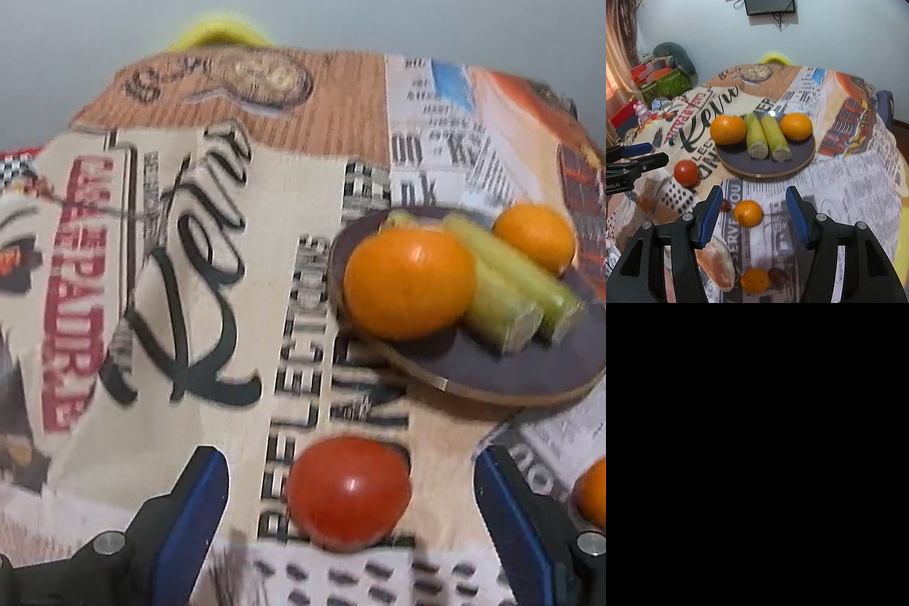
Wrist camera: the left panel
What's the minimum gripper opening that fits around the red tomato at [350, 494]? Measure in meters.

Around 0.048 meters, I'd say.

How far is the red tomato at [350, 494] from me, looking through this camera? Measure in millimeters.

160 millimeters, roughly.

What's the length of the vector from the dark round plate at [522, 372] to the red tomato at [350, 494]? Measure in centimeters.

About 13.6 centimeters, straight-line.

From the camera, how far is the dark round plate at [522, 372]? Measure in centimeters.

Its depth is about 24.7 centimeters.

